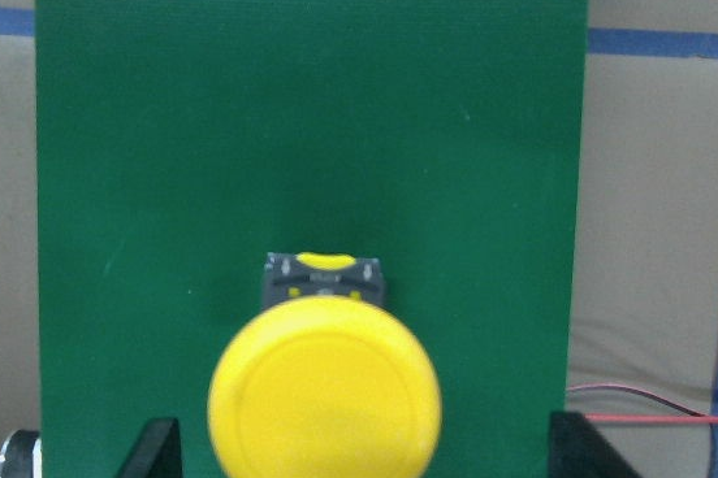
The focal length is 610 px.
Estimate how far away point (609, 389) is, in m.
0.25
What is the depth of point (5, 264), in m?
0.24
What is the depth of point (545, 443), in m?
0.17
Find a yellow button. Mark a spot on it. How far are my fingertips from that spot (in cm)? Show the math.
Where the fingertips would meet: at (360, 428), depth ≈ 16.0 cm
Yellow button: at (323, 407), depth ≈ 12.7 cm
Forward = object depth - fingertip depth = 12.7 - 16.0 = -3.3 cm
Right of the fingertips ≈ -1.0 cm
Down from the fingertips ≈ -1.6 cm
Distance = √(forward² + right² + down²) = √((-3.3)² + (-1.0)² + (-1.6)²) = 3.8 cm
